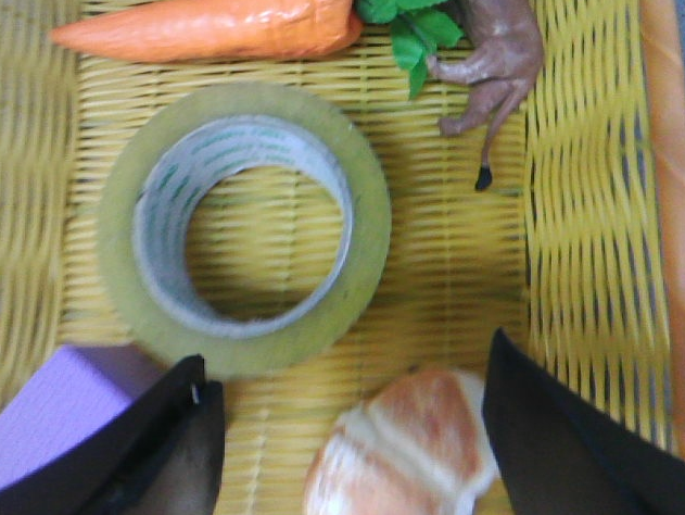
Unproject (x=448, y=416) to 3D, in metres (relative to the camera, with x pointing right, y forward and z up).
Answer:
(0.038, 0.193, -0.057)

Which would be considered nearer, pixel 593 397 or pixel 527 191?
pixel 593 397

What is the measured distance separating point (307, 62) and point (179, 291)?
0.425 feet

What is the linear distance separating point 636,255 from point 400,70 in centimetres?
13.8

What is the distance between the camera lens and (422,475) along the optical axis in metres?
0.183

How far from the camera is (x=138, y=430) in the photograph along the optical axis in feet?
0.274

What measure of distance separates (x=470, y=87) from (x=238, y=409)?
0.182m

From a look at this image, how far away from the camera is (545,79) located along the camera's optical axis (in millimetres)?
244

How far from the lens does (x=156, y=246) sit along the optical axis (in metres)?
0.212

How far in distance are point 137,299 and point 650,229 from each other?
185 millimetres

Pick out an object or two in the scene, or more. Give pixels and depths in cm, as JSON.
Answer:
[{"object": "purple block", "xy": [55, 414], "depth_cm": 17.5}, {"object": "yellow basket", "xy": [582, 213], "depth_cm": 21.9}, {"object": "carrot", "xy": [207, 28], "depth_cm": 23.5}, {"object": "tape", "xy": [242, 224], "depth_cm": 25.2}, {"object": "brown toy animal", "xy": [495, 63], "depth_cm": 23.6}, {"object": "bread roll", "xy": [404, 447], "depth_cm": 18.7}]

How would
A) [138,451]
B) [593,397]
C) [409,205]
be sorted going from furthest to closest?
[409,205] → [593,397] → [138,451]

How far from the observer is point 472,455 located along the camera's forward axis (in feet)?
0.634

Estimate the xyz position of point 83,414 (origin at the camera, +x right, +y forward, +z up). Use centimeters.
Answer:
(-8.4, 17.5, -5.1)

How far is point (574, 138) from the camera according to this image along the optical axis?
0.225 meters

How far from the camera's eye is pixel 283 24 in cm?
23.0

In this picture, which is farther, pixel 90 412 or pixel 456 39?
pixel 456 39

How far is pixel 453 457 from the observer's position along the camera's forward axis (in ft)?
0.622
